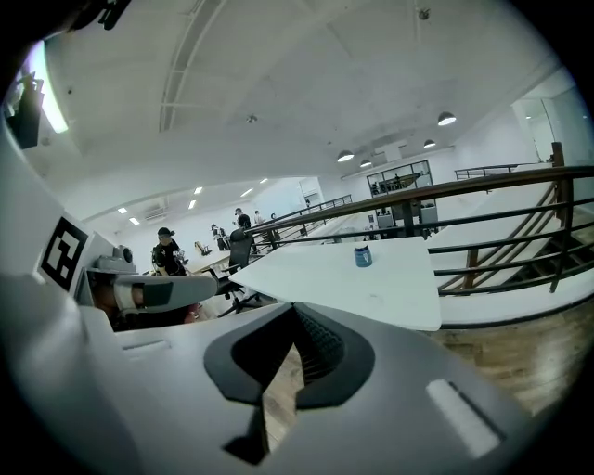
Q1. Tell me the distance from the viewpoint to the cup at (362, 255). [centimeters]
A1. Looks like 58 cm.

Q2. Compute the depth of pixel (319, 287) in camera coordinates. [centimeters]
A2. Depth: 57 cm.

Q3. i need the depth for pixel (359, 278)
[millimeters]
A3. 530 mm or so.

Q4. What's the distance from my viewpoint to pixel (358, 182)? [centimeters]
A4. Looks like 615 cm.

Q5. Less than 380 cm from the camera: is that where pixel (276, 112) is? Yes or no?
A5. yes

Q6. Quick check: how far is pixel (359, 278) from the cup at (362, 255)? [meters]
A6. 0.11 m or so.

